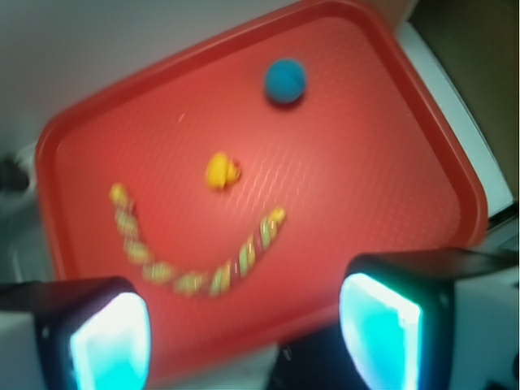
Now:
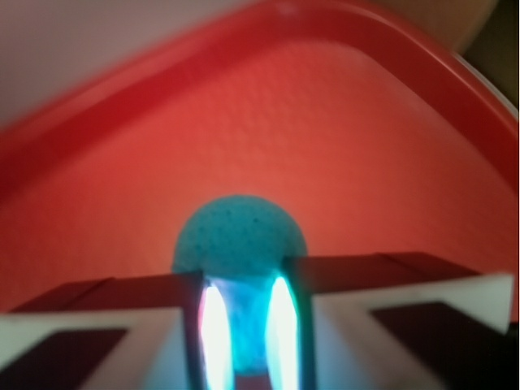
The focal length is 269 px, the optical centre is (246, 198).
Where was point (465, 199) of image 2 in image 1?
[378, 93]
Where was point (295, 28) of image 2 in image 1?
[332, 12]
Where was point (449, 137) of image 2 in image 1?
[383, 69]
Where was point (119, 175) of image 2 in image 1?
[253, 59]
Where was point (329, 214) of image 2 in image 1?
[320, 86]
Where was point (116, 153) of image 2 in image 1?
[253, 51]
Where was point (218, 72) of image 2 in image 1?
[296, 27]
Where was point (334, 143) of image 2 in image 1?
[332, 62]
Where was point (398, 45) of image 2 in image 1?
[371, 27]
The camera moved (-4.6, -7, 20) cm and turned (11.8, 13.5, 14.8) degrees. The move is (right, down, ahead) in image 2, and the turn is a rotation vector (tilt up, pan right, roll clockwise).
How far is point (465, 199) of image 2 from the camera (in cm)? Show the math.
Same point in image 1: (378, 93)
Lens distortion: too large to triangulate
Estimated depth ~ 10.1 cm
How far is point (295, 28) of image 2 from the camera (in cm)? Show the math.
Same point in image 1: (332, 12)
Lens distortion: too large to triangulate
Estimated depth ~ 11.7 cm
